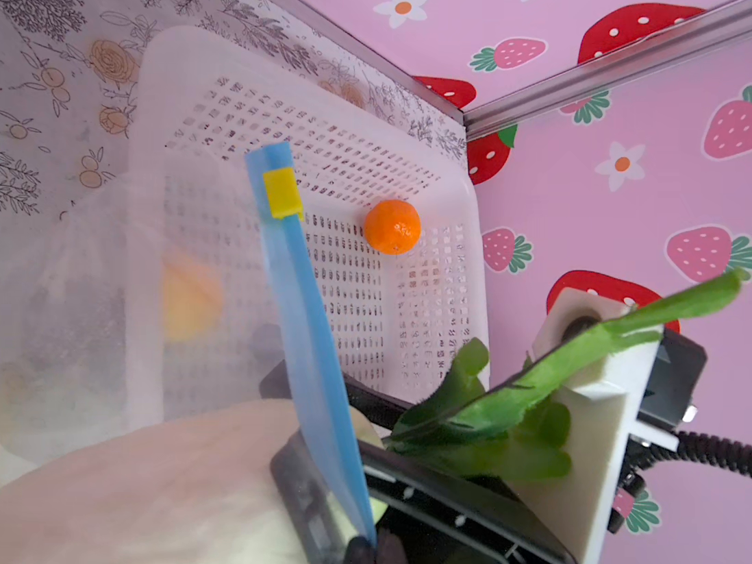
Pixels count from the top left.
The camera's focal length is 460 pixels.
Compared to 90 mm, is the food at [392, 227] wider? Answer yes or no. no
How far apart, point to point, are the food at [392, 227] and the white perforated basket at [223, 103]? 210 mm
